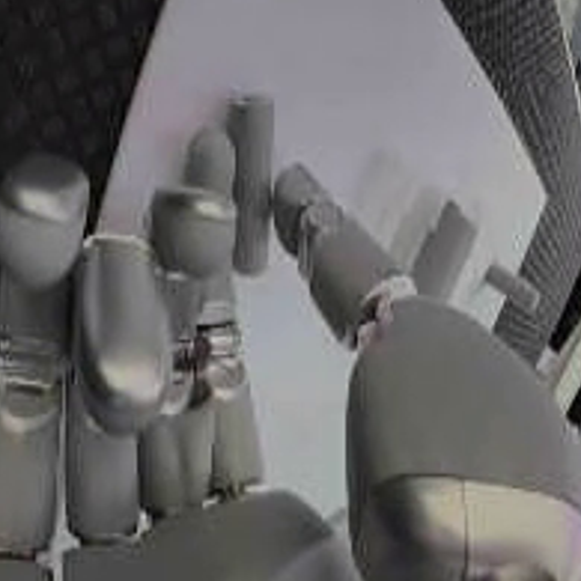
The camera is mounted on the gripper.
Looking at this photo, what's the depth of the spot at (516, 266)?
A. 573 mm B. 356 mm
B
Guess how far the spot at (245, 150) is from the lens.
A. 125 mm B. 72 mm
A
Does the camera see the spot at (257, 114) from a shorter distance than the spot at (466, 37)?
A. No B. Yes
B
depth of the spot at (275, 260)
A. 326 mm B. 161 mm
B
